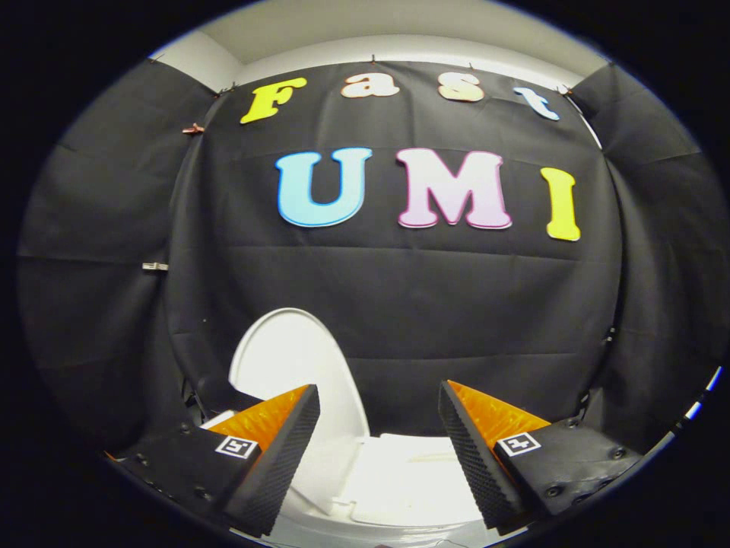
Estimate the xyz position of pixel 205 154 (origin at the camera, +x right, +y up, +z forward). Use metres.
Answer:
(-0.715, 0.610, 0.813)

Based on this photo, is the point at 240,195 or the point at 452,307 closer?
the point at 452,307

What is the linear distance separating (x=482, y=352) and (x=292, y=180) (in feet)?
2.871

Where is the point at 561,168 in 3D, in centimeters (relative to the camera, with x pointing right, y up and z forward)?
(74.4, 48.4, 65.2)

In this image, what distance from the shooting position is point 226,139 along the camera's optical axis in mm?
808

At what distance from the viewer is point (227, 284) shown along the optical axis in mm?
759

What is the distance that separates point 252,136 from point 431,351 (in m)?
1.127

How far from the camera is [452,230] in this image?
2.288 ft

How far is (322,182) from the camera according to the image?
746 millimetres

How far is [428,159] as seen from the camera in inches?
28.24

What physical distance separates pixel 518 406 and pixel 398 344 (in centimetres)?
53.0

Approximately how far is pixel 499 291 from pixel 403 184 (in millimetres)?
475

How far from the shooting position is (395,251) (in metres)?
0.710

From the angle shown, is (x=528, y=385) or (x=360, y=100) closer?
(x=528, y=385)

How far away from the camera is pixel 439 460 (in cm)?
38.8

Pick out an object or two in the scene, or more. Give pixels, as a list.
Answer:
- small square black-and-white marker tag (236, 445)
- white oval plastic toilet lid (291, 365)

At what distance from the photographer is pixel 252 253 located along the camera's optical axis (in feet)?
2.465
